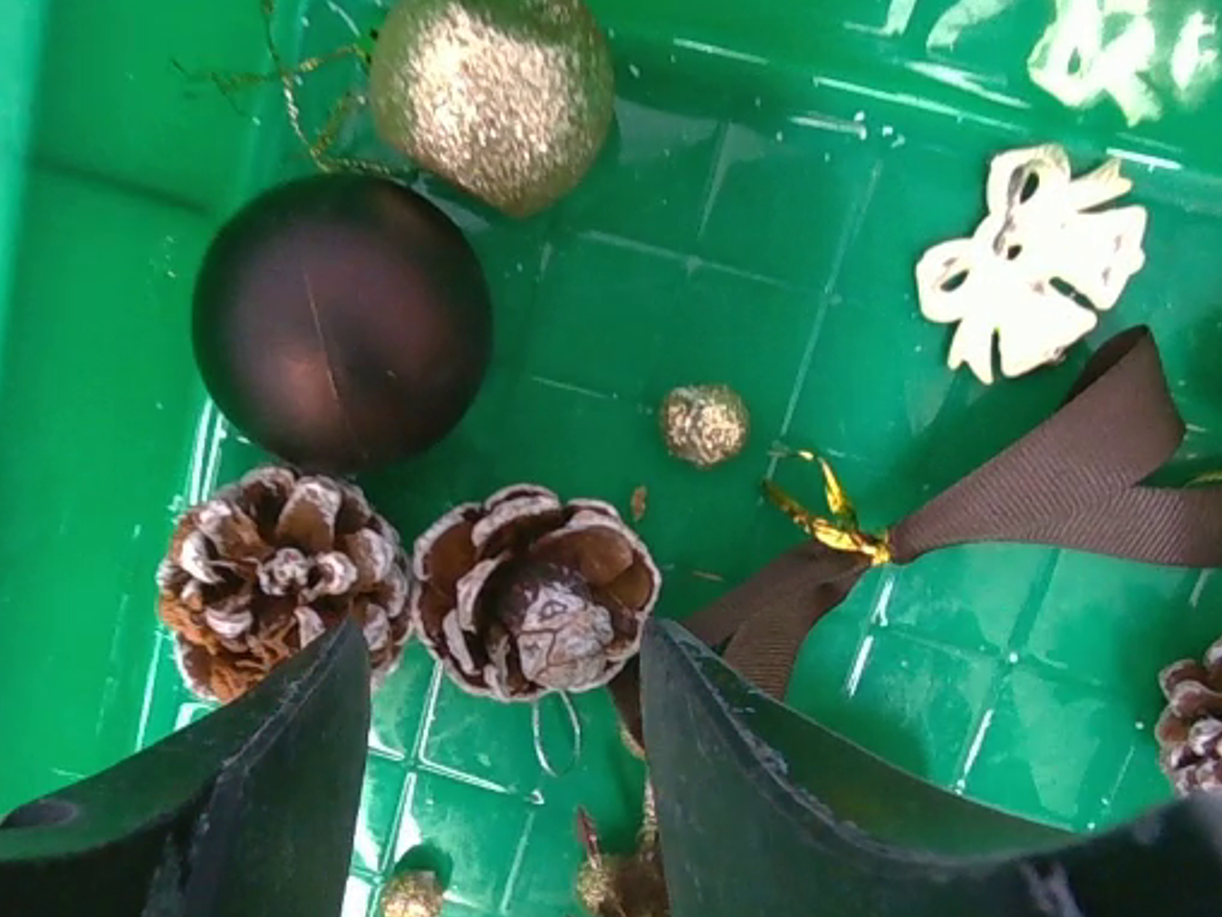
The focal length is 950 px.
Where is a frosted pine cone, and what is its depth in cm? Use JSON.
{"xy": [535, 586], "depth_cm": 15.2}
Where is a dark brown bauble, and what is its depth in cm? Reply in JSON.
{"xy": [342, 297], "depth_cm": 13.3}
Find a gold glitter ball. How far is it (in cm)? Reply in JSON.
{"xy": [491, 63], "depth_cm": 13.0}
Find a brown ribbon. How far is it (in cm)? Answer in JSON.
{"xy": [1064, 489], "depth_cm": 15.1}
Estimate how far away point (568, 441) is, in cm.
17.5
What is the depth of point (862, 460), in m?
0.169
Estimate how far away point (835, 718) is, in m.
0.178
